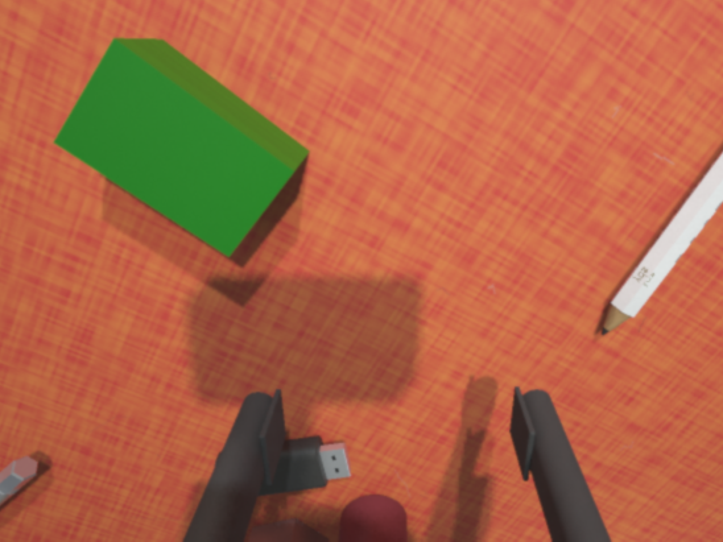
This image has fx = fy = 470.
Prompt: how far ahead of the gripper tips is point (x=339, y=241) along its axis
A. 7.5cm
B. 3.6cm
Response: B

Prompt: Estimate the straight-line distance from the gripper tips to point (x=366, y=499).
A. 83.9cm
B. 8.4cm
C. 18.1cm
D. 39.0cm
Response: B

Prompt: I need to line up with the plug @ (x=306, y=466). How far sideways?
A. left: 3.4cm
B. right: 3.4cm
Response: A

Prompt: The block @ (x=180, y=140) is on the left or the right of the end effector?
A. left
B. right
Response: A

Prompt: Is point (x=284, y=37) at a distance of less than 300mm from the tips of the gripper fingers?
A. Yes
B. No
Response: A

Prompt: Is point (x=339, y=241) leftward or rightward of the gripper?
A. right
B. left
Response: B

